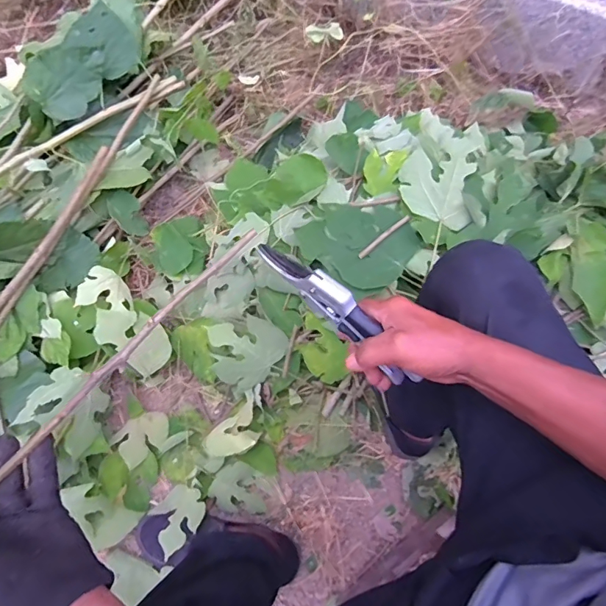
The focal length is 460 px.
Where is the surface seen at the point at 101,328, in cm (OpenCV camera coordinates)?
(-33.2, 4.2, 76.2)

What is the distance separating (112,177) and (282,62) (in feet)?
1.684

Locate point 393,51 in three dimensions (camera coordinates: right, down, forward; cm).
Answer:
(20.3, -56.7, 104.6)

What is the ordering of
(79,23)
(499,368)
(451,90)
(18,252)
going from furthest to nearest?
(451,90)
(79,23)
(18,252)
(499,368)

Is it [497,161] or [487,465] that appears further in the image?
[497,161]

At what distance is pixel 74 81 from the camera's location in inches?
34.40

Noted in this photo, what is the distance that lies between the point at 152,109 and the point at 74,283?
0.397 metres

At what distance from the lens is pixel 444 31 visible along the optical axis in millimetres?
1086

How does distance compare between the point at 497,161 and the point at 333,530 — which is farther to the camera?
the point at 497,161

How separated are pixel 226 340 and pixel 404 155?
1.480 feet

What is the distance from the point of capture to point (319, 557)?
76.1cm

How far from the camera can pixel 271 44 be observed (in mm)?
1097

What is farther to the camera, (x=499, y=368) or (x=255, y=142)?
(x=255, y=142)

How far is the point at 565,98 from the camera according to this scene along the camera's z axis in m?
1.144

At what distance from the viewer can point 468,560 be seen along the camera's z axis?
0.387 meters

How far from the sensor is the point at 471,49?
1123 millimetres

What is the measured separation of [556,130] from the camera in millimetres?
1052

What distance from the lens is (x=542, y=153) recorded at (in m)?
1.046

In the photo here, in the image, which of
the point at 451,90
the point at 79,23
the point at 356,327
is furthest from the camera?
the point at 451,90

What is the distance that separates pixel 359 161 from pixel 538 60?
640mm

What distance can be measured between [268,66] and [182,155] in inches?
12.96

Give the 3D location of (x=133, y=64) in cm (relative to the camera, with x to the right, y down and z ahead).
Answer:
(-35.2, -49.6, 96.3)

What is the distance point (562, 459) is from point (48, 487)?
1.377 ft
